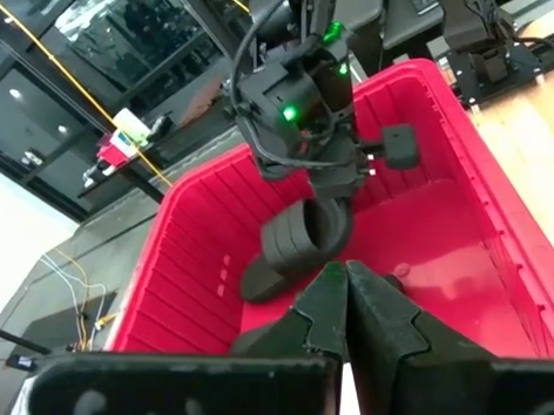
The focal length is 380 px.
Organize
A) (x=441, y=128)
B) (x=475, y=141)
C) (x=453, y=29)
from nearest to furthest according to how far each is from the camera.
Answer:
1. (x=475, y=141)
2. (x=441, y=128)
3. (x=453, y=29)

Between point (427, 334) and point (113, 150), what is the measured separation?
2607mm

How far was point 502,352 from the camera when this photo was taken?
1.267 ft

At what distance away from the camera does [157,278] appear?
51.8 cm

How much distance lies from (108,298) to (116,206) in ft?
6.197

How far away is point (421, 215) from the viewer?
1.879ft

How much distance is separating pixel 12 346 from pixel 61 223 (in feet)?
6.316

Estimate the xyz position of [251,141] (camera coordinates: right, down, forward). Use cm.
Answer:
(-2.3, -6.3, 36.5)

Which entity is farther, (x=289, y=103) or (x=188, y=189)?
(x=188, y=189)

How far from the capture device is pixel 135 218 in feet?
13.648

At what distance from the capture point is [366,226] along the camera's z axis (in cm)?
62.7

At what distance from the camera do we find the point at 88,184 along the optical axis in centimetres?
264.0

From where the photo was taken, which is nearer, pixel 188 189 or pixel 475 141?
pixel 475 141

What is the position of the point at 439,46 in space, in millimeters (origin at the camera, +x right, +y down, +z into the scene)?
(379, -377, 856)

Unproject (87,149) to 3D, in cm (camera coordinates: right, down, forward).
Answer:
(-227.0, -69.8, 475.8)

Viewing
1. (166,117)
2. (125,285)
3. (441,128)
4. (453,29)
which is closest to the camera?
(441,128)

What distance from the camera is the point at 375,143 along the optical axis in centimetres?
44.1

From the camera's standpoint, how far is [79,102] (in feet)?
14.185

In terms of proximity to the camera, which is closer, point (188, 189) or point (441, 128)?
point (441, 128)

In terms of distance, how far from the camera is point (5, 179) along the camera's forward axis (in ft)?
16.237

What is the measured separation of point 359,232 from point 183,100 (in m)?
2.158

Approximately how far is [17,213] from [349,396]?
5.576m

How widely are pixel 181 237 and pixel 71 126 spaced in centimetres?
464.6
